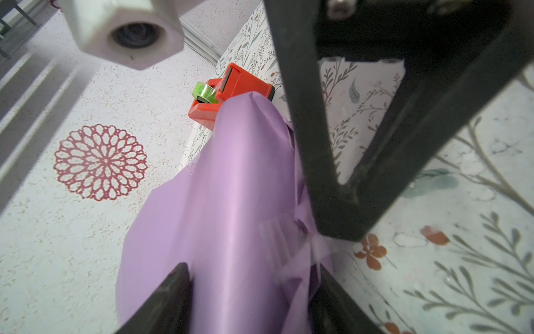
I need to line up with the red tape dispenser located at x=231, y=86. How far sideways?
2.7 cm left
How far does the arm still need to advance before the fingertips are even with the red tape dispenser located at x=231, y=86?
around 17.2 cm
